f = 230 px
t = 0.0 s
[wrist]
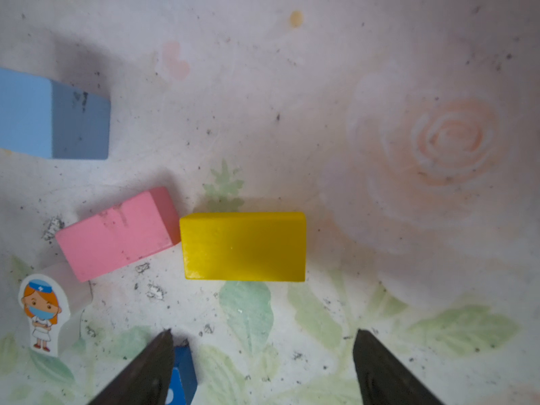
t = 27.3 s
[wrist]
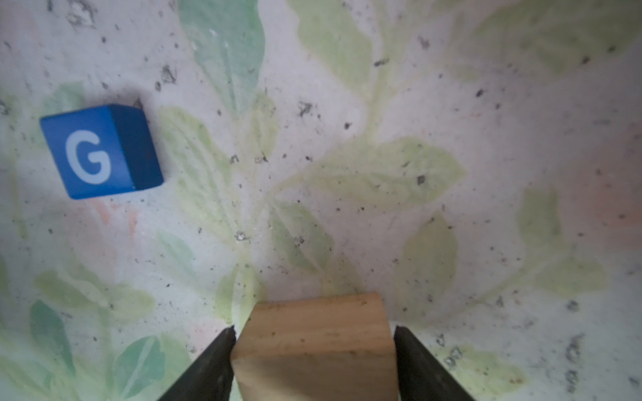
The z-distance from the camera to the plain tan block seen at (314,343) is 8.1 cm.
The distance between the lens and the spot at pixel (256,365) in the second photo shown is 8.0 cm.
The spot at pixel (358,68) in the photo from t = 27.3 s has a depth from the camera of 8.2 cm.
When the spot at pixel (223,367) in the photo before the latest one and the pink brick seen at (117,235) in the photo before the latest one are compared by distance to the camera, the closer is the pink brick seen at (117,235) in the photo before the latest one.
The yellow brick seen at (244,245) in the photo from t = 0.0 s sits 10.7 cm from the camera.
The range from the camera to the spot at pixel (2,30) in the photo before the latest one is 11.6 cm.
